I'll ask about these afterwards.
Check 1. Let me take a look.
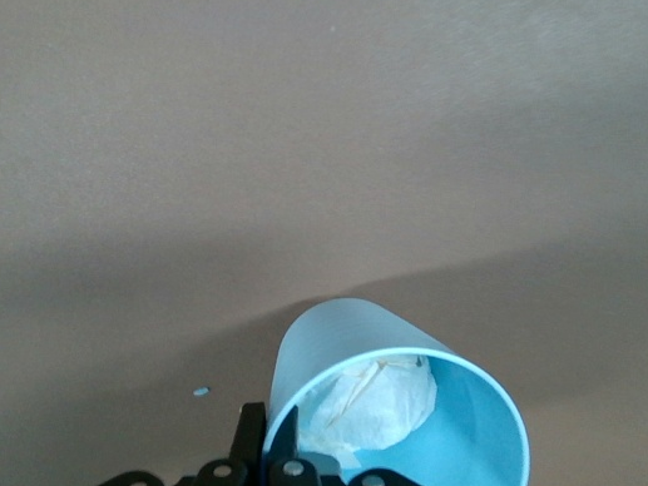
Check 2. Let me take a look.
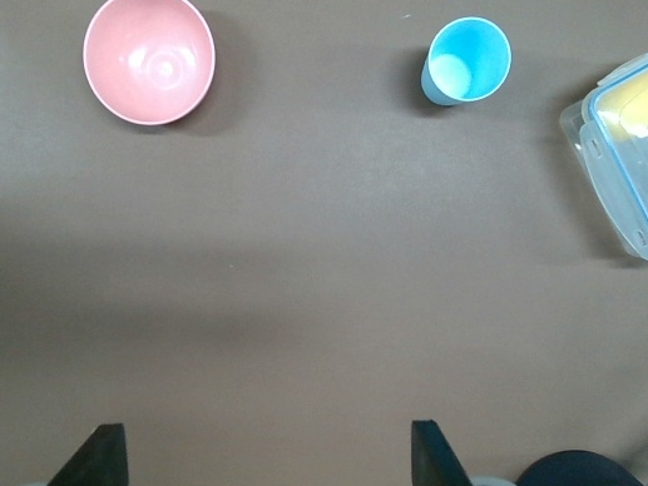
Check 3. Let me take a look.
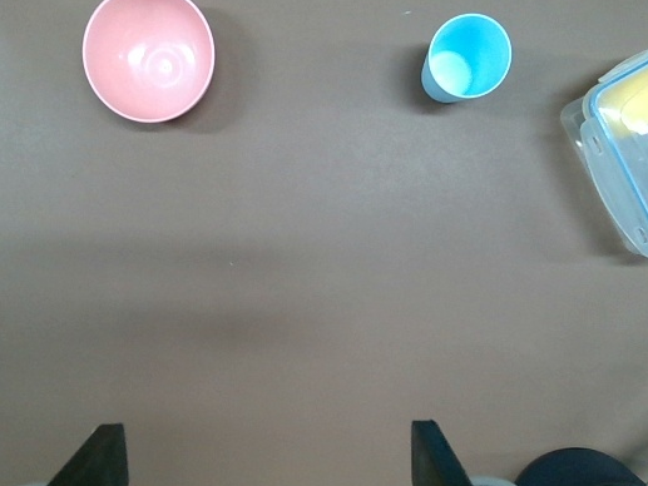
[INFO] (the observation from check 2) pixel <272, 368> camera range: 0.571 m.
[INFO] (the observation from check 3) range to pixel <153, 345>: 0.567 m.
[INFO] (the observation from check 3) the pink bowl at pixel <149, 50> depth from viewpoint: 0.525 m.
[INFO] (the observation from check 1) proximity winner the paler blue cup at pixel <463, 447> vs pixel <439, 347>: Pixel <439, 347>.
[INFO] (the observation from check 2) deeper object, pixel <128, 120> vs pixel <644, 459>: Pixel <644, 459>.
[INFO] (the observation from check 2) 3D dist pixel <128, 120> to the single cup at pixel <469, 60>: 0.368 m.
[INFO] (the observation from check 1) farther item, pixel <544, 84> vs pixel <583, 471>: Pixel <583, 471>.
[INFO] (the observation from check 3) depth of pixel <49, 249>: 0.554 m.
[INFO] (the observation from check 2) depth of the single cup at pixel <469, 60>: 0.525 m.
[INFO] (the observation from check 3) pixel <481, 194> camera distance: 0.552 m.
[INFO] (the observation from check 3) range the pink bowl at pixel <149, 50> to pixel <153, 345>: 0.336 m.
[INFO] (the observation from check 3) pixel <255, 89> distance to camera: 0.538 m.
